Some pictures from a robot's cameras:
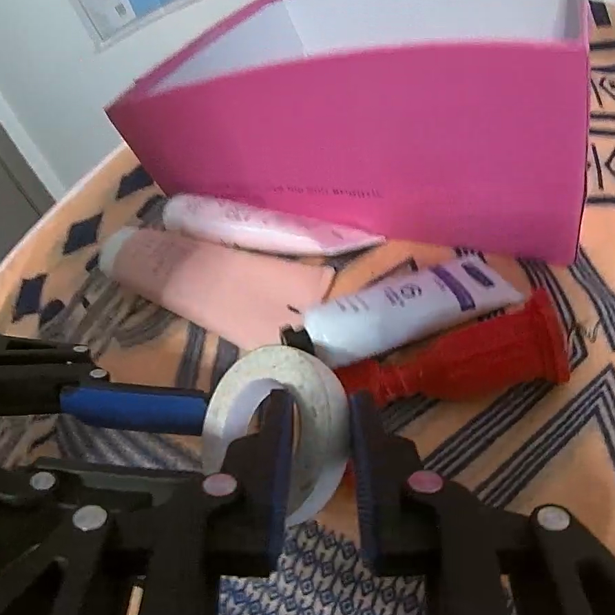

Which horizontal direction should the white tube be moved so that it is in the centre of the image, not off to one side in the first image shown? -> left
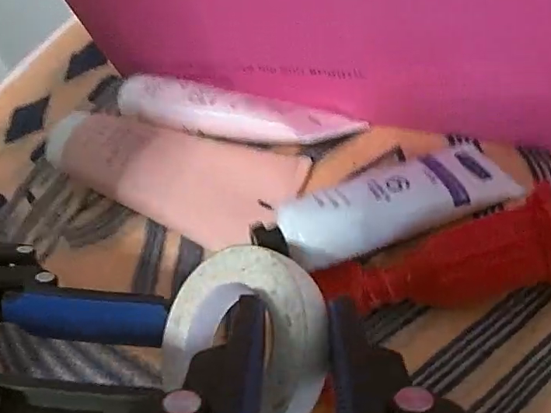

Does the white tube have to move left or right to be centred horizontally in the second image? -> left
